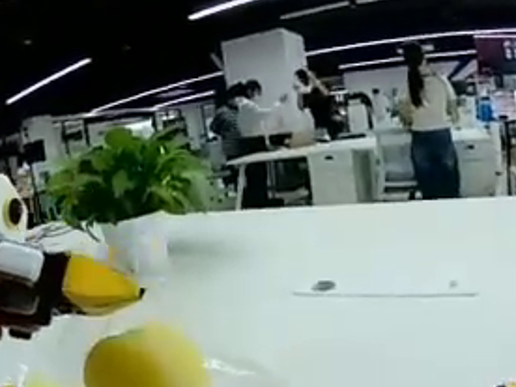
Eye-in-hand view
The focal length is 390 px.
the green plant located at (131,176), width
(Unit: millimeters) 197 mm
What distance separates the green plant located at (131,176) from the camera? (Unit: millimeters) 800 mm
